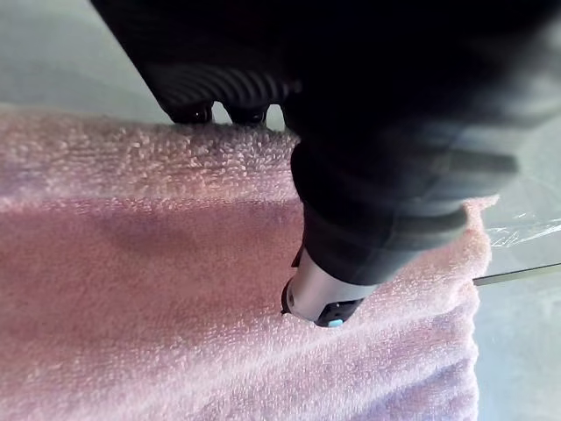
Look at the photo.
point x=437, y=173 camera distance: 5 centimeters
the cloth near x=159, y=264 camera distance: 13 centimeters
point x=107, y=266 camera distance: 13 centimeters
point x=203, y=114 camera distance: 11 centimeters
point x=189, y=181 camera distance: 13 centimeters
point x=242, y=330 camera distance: 13 centimeters
